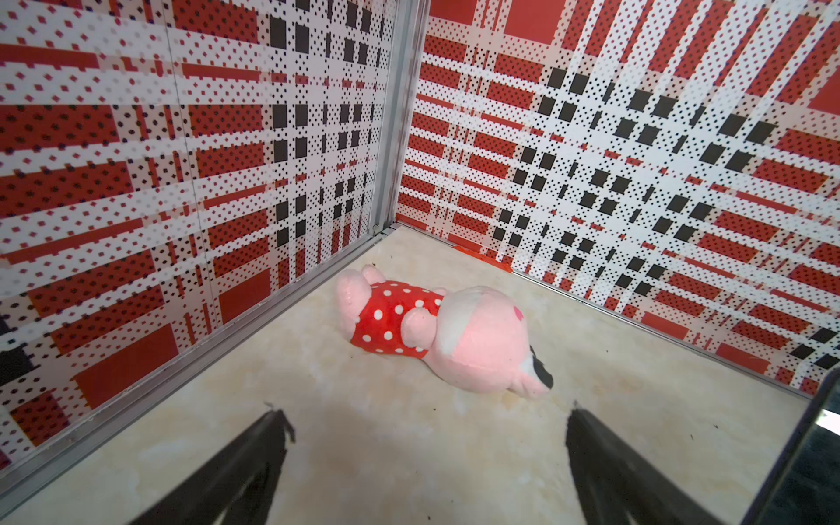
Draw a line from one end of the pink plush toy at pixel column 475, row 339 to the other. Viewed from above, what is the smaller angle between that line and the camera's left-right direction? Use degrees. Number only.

22

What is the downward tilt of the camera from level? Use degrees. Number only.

32

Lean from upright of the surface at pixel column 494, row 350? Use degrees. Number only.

41

